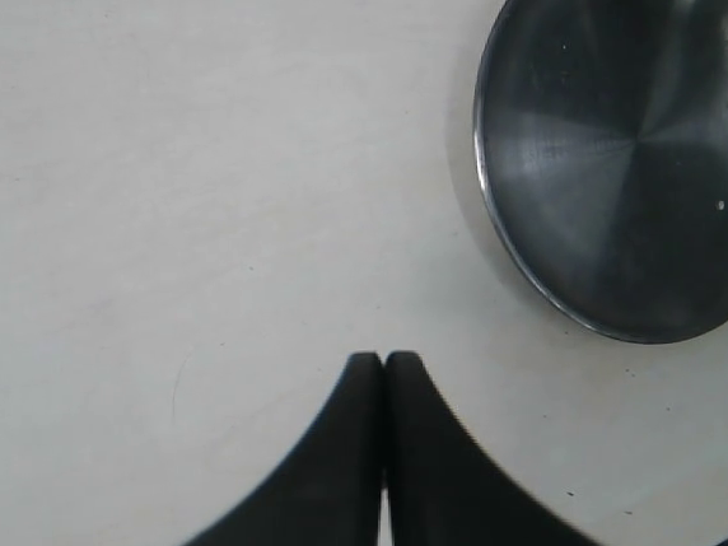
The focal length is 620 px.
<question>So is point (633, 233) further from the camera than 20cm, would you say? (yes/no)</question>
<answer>yes</answer>
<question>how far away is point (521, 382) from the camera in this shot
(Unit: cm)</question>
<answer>I'd say 29.7cm.</answer>
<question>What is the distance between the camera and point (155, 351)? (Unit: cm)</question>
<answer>Its depth is about 24.2cm.</answer>
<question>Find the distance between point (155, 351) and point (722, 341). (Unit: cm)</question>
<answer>I'd say 28.7cm.</answer>
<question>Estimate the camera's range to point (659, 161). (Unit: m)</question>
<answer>Approximately 0.317m.</answer>
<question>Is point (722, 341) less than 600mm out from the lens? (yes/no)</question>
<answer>yes</answer>
